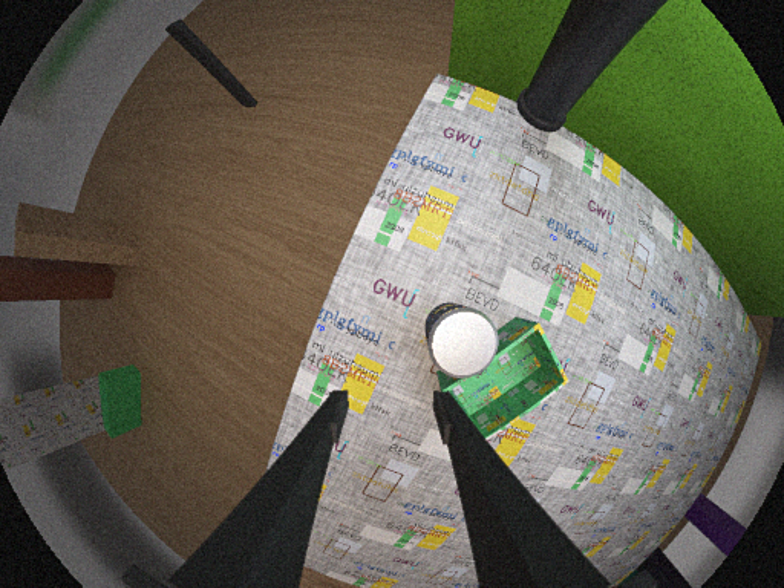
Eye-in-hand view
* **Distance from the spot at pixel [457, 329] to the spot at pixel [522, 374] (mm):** 186
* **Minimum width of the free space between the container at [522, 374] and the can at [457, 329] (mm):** 10
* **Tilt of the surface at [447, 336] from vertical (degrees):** 90
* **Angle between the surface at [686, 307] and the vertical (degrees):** 90
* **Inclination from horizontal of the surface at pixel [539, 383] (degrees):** 90
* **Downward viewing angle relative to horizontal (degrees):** 84
